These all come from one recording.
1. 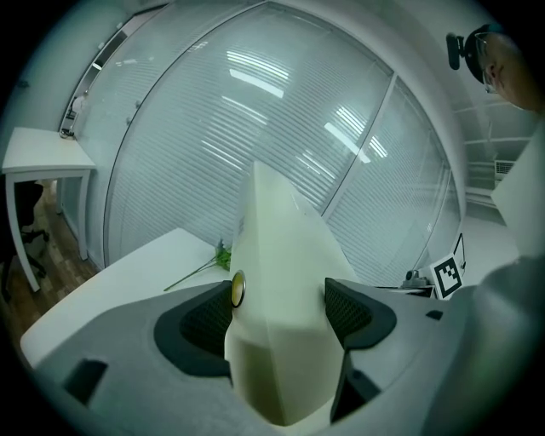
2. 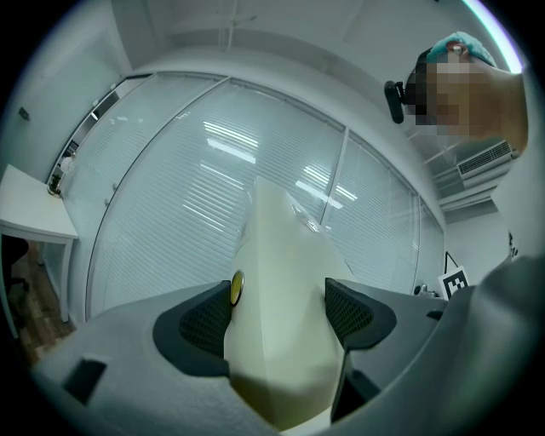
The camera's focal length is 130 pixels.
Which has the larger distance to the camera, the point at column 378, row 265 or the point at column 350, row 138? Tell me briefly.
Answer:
The point at column 350, row 138 is further away.
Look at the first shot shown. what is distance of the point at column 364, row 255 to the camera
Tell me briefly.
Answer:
About 645 mm.
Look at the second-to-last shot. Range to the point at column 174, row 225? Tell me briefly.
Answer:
Depth: 499 mm.
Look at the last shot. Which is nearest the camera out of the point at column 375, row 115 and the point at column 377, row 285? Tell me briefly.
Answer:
The point at column 377, row 285 is nearer.
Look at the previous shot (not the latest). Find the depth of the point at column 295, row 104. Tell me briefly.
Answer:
Roughly 461 mm from the viewpoint.
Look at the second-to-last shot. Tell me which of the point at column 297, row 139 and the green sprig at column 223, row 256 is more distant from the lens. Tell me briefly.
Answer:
The farther one is the point at column 297, row 139.
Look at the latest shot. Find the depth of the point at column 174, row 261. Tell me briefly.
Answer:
Looks like 454 mm.
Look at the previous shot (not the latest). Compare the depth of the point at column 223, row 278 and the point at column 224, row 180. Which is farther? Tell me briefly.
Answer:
It's the point at column 224, row 180.
